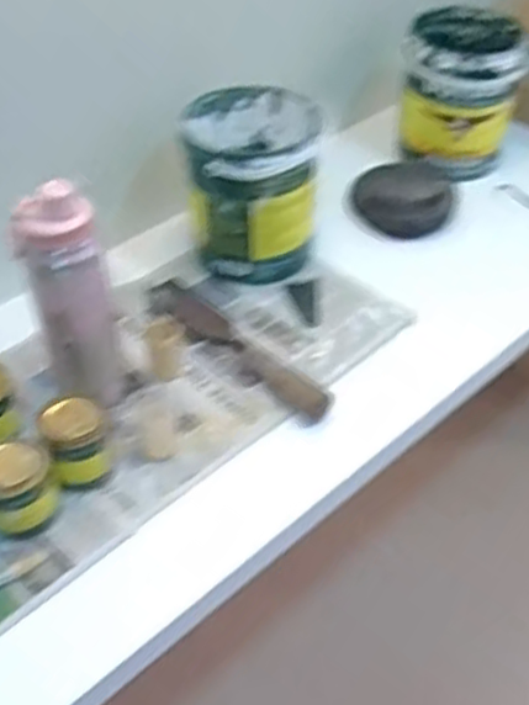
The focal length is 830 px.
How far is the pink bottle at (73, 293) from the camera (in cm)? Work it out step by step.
Edge pixels: (54, 179), (104, 408)
Actual size ~ 24.3 cm
Size in pixels = sqrt((104 - 54)**2 + (408 - 179)**2) = 234 px
Distance = focal length * actual size / size in pixels = 830 * 24.3 / 234 = 86.2 cm
